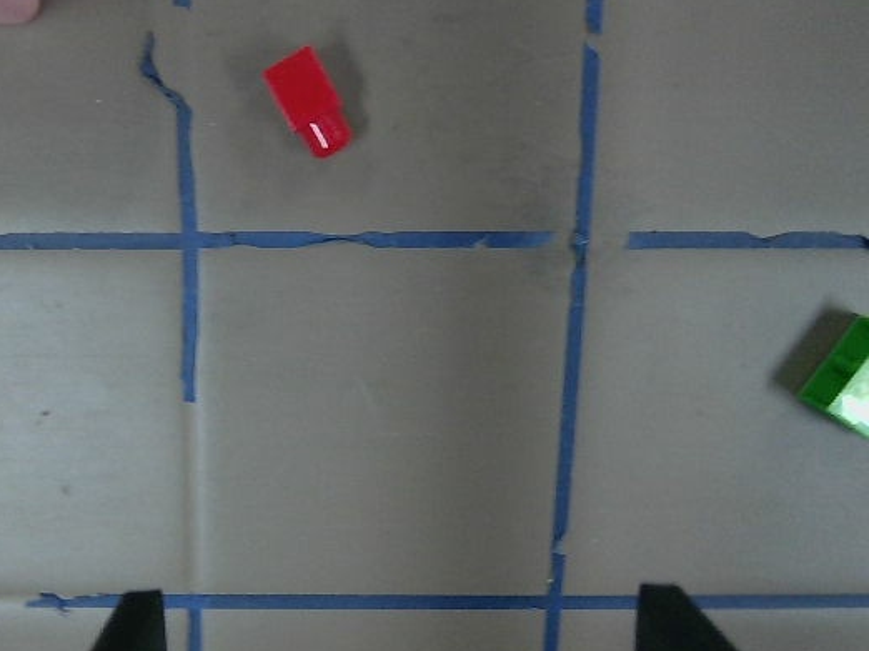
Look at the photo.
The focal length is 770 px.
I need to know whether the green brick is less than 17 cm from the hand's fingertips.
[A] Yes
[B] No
B
